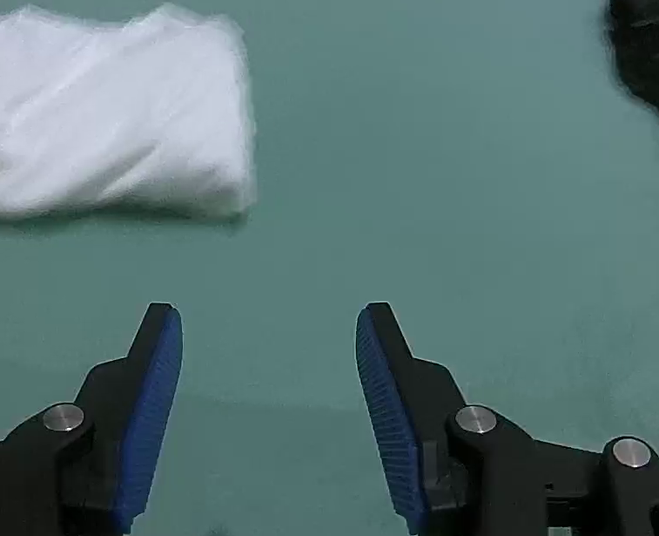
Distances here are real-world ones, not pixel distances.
[request] How far off is the spot at pixel (196,48) from the spot at pixel (457,411)? Use a full sentence.
[reply] The segment joining the spot at pixel (457,411) and the spot at pixel (196,48) has a length of 0.384 meters.
[request] Work out how far the spot at pixel (196,48) is from the camera's viewpoint. Use a full sentence.
[reply] The image puts the spot at pixel (196,48) at a depth of 0.390 meters.
[request] Is it the spot at pixel (404,383) or the spot at pixel (390,164) that's farther from the camera? Use a full sentence.
[reply] Ranking the spot at pixel (404,383) and the spot at pixel (390,164) by depth, the farther comes out as the spot at pixel (390,164).
[request] How far does the camera sit from the spot at pixel (23,66)? Use a full sentence.
[reply] From the viewpoint of this photo, the spot at pixel (23,66) is 0.328 meters away.
[request] What's the range from the camera to the spot at pixel (472,3)? Use a full sentence.
[reply] From where the picture was taken, the spot at pixel (472,3) is about 0.670 meters away.
[request] How much depth separates the spot at pixel (457,411) from the spot at pixel (257,419)? Use a full sentence.
[reply] The difference in camera distance, the spot at pixel (257,419) minus the spot at pixel (457,411), is 0.206 meters.
